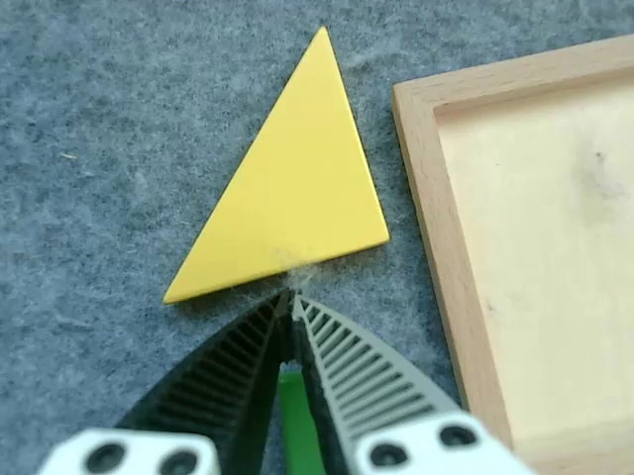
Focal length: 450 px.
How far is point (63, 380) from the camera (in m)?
0.135
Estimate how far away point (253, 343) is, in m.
0.104
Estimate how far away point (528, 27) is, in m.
0.140
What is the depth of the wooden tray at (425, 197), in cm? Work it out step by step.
Real span: about 11.0 cm
Edges: (513, 59), (513, 447)
Span in pixels = 447 - 59 = 388 px
Distance from the camera = focal length * real span / span in pixels = 450 * 11.0 / 388 = 12.8 cm
